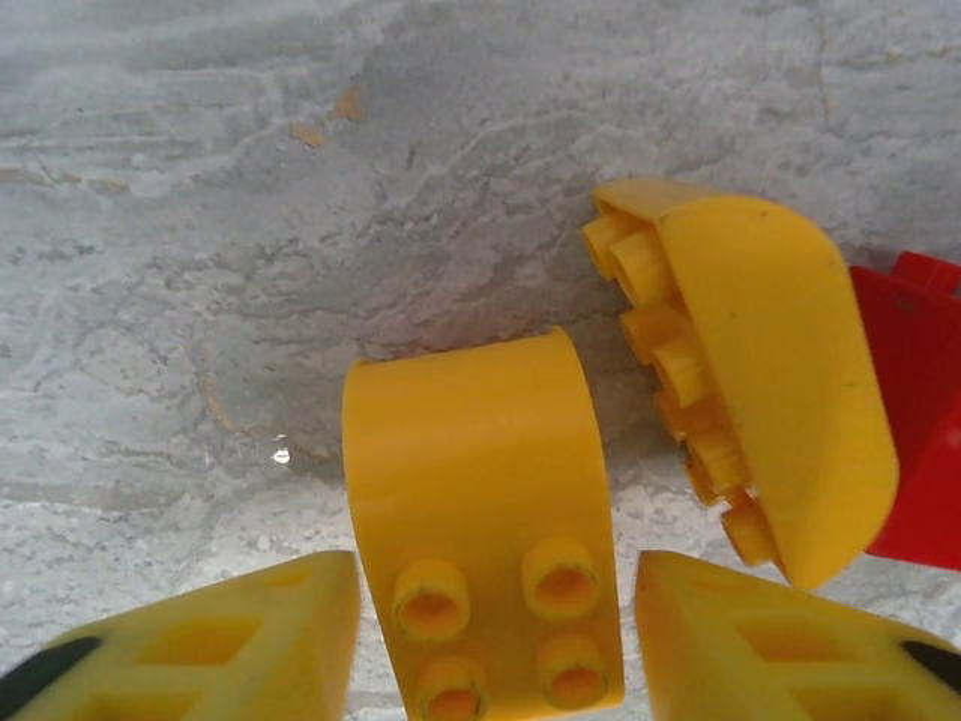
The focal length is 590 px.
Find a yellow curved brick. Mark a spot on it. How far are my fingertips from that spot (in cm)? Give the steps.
Where the fingertips would meet: at (496, 583), depth ≈ 9.3 cm
Yellow curved brick: at (478, 497), depth ≈ 6.8 cm
Forward = object depth - fingertip depth = 6.8 - 9.3 = -2.5 cm
Right of the fingertips ≈ -0.2 cm
Down from the fingertips ≈ -1.9 cm
Distance = √(forward² + right² + down²) = √((-2.5)² + (-0.2)² + (-1.9)²) = 3.1 cm
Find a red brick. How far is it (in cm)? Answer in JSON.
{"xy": [916, 413], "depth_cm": 8.3}
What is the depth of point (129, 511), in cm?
11.0
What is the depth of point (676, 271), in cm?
6.9
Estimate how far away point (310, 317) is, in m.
0.10
